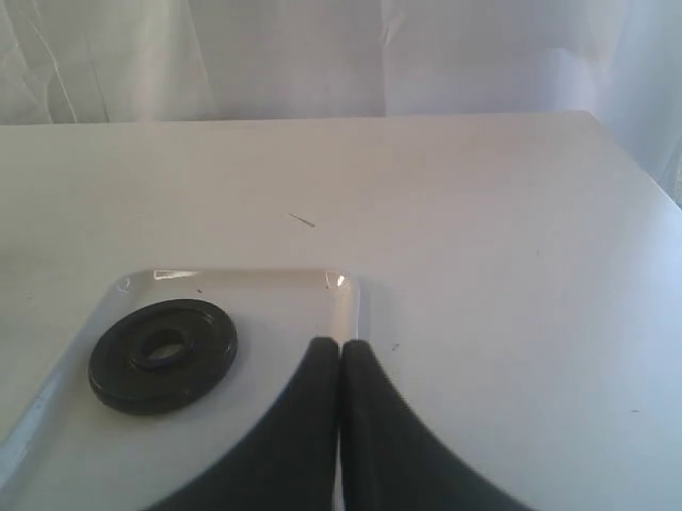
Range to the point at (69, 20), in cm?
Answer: 67.2
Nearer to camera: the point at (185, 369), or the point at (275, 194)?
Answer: point at (185, 369)
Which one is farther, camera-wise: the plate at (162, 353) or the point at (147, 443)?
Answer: plate at (162, 353)
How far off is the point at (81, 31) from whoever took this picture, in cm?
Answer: 67.9
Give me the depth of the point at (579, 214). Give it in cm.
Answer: 47.3
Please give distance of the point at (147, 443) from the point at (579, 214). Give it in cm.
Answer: 39.0
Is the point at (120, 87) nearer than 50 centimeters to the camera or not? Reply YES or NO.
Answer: NO
